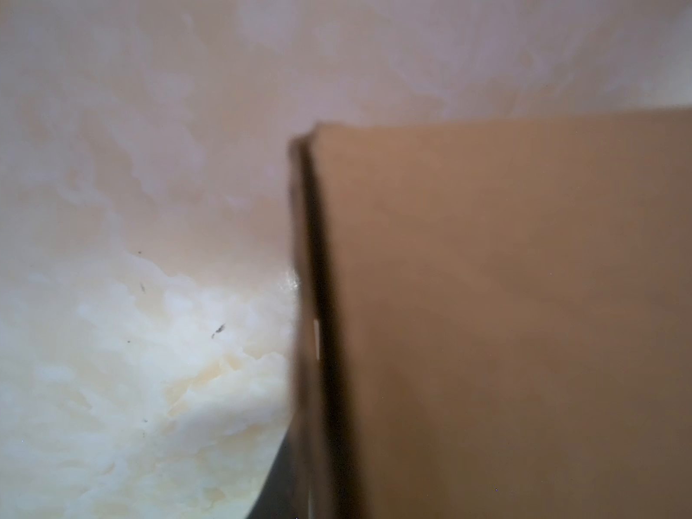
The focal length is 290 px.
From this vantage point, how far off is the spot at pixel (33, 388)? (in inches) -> 5.3 in
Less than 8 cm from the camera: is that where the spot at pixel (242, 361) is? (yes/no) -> No
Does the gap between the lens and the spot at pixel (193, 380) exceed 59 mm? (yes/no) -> Yes
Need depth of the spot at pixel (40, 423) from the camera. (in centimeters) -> 14.6 cm
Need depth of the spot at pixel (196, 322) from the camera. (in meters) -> 0.129 m
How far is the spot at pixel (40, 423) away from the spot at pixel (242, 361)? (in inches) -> 4.7 in
